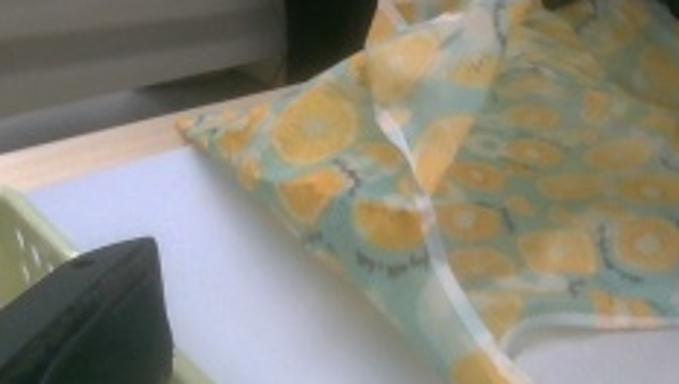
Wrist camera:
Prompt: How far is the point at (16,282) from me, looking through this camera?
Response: 27.7 cm

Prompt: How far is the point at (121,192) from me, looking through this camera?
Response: 42.7 cm

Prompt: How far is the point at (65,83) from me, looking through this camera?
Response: 156.4 cm

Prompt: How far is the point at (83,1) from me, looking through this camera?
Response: 151.4 cm

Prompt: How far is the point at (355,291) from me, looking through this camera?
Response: 34.0 cm

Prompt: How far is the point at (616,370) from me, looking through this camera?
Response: 29.9 cm

